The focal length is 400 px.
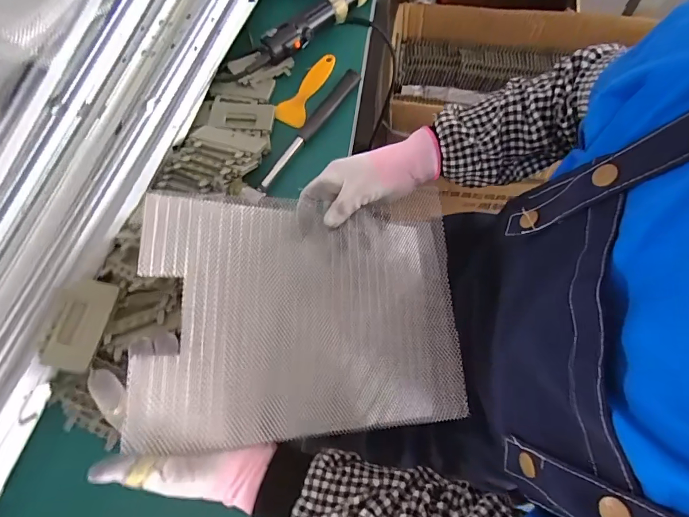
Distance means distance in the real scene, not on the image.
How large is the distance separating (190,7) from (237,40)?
0.07 m

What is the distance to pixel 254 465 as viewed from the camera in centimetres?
37.9

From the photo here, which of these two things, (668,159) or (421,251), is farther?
(421,251)

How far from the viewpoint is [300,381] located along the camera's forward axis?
415 mm

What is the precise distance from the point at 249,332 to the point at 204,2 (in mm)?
458

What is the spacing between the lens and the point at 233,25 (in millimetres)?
577

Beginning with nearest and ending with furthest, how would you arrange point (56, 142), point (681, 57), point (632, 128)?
1. point (681, 57)
2. point (632, 128)
3. point (56, 142)

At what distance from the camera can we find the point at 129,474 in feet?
1.11

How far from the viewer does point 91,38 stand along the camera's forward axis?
491 mm

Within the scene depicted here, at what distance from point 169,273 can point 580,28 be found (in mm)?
839

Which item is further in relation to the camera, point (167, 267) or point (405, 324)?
point (405, 324)

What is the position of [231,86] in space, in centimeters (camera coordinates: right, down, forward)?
(-15.6, -24.2, 57.2)

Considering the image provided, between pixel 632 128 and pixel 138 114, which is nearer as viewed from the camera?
pixel 632 128

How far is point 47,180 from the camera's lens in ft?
1.60

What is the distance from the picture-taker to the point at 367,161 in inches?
17.87

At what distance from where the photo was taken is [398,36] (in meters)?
0.80

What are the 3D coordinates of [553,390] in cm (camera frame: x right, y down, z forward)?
(14.2, 8.9, 25.5)

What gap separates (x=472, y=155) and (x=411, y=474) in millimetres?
333

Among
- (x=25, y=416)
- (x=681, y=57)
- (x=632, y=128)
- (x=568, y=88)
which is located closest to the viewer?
(x=681, y=57)

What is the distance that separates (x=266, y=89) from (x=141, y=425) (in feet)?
1.48

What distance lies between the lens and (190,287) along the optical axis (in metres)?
0.41

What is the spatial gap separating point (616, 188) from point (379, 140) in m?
0.56

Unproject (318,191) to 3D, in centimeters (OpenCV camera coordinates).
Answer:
(-2.8, -7.7, 46.2)
